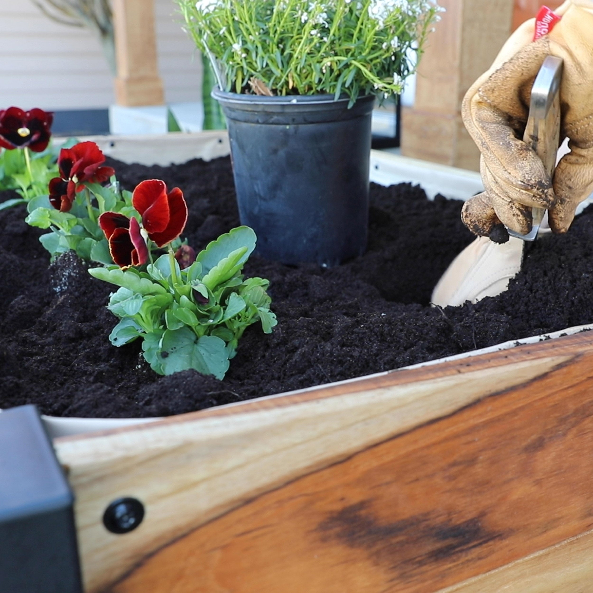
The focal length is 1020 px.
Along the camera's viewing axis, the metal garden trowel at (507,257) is 0.90 m out.
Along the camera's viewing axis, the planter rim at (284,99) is 0.98 m out.
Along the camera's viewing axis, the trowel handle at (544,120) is 0.76 m out.
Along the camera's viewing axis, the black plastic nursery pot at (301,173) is 1.03 m out.
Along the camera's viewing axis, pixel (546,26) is 0.79 m out.
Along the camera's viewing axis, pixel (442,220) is 1.15 m out.
